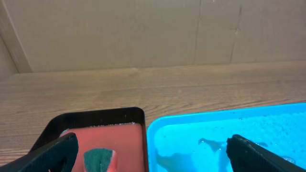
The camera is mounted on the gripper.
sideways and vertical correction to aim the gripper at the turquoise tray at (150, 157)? Left: 4 millimeters, down: 156 millimeters
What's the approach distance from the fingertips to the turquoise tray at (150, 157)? 115 millimeters
